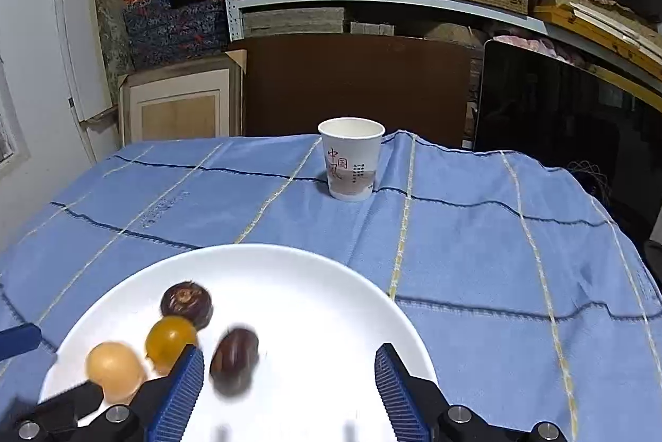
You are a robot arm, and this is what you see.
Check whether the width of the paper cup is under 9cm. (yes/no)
yes

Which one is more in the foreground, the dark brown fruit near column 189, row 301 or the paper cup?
dark brown fruit

